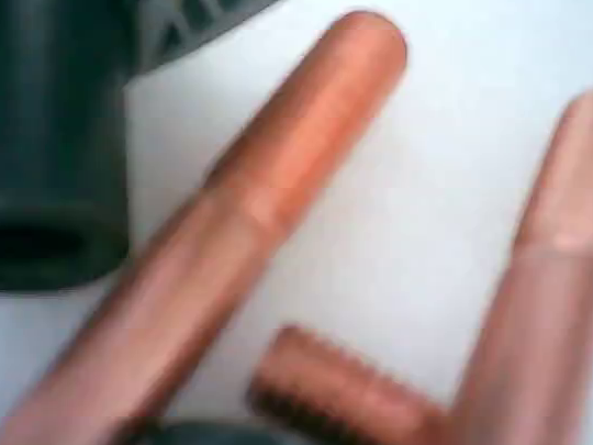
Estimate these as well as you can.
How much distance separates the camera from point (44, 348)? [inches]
~5.6 in
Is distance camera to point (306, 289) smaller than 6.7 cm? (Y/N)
N
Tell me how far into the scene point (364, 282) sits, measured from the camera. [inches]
~5.7 in
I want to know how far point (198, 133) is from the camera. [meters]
~0.123 m
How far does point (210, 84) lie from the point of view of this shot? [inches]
~4.7 in
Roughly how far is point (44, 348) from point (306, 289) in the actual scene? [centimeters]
~7.8 cm
